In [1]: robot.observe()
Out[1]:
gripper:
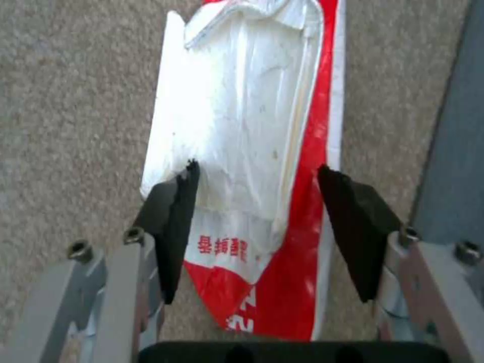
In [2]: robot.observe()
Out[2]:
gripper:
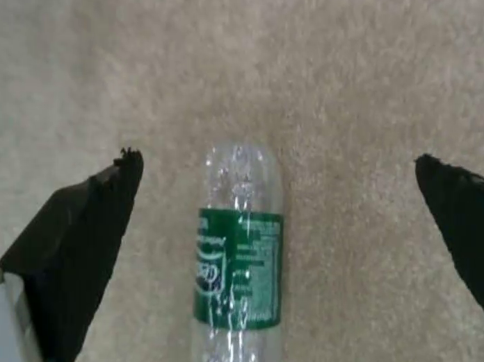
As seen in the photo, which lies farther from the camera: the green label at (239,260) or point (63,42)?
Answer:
point (63,42)
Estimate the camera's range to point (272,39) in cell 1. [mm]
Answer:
approximately 135 millimeters
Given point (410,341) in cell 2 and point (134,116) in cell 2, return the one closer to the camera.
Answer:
point (410,341) in cell 2
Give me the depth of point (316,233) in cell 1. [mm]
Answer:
approximately 134 millimeters
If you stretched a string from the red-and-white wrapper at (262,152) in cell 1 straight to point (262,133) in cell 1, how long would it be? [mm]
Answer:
approximately 8 millimeters
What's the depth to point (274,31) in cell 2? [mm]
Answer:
approximately 285 millimeters
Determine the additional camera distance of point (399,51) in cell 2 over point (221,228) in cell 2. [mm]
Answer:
approximately 57 millimeters
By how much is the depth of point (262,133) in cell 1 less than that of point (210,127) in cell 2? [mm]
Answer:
146 millimeters
